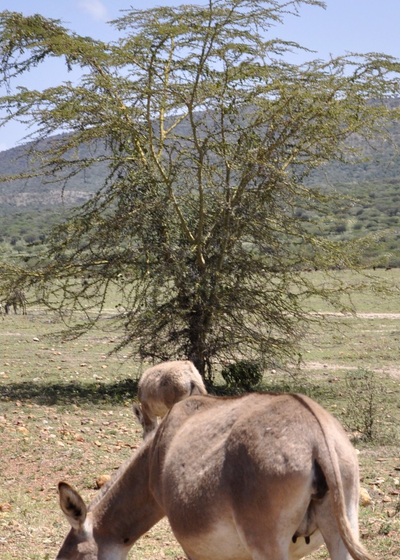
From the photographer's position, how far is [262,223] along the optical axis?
61.0 feet

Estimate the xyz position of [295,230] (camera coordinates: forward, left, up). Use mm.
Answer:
(18982, -1943, 998)

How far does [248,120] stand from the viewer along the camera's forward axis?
19.0m

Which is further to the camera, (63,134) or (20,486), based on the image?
(63,134)

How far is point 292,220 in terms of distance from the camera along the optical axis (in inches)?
744

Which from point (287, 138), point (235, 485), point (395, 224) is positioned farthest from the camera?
point (395, 224)

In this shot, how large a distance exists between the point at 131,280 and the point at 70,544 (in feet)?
44.2

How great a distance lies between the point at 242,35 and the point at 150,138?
2637 millimetres

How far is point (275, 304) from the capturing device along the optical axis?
737 inches

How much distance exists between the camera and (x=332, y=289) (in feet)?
62.2

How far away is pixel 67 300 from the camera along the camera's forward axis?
23121 millimetres

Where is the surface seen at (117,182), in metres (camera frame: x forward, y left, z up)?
(18.97, 1.65, 1.94)

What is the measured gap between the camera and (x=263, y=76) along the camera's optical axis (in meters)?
18.3

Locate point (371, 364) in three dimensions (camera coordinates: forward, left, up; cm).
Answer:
(2283, -423, -208)

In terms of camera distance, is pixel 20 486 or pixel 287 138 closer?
pixel 20 486

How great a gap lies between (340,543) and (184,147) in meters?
15.2

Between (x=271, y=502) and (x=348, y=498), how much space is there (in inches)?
19.0

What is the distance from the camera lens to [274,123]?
59.9ft

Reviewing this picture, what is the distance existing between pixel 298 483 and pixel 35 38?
623 inches

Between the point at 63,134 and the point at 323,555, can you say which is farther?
the point at 63,134

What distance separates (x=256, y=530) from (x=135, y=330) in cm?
1427

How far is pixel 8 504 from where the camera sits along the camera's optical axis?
959 cm

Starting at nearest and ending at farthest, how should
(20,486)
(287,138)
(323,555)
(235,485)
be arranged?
1. (235,485)
2. (323,555)
3. (20,486)
4. (287,138)
